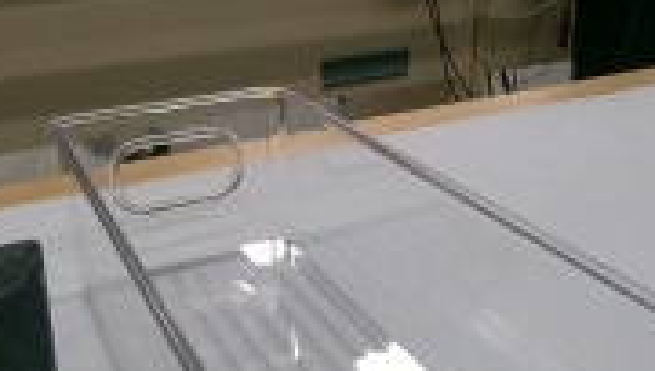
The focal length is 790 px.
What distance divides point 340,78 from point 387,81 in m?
0.116

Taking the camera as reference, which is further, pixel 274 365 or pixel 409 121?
pixel 409 121

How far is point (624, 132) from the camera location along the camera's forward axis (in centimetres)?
50.5

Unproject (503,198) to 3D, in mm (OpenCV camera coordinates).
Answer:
(93, 7, 414)

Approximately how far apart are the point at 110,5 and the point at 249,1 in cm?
26.0

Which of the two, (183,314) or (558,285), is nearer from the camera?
(558,285)

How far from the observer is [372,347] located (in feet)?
0.934

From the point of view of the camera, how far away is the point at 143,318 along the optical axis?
0.677 feet

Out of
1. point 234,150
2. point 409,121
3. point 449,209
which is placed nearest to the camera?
point 449,209

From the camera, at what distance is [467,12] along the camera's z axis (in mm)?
1734

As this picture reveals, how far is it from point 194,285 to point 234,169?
0.173 feet

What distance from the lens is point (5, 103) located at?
1.398 metres

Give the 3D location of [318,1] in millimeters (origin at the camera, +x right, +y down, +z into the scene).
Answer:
(-18, -364, 1587)

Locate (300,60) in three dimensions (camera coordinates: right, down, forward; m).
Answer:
(-0.055, -0.254, 1.620)

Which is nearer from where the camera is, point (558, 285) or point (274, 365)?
point (558, 285)

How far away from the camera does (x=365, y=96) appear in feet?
5.655

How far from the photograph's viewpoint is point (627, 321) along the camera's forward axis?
0.571 feet

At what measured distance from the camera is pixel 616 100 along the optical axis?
22.23 inches

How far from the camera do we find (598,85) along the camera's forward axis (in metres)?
0.692

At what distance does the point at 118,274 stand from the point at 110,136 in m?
0.096

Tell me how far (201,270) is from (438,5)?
1448 mm

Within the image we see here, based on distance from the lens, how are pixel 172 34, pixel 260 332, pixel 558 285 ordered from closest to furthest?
pixel 558 285, pixel 260 332, pixel 172 34

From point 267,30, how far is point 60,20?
390 millimetres
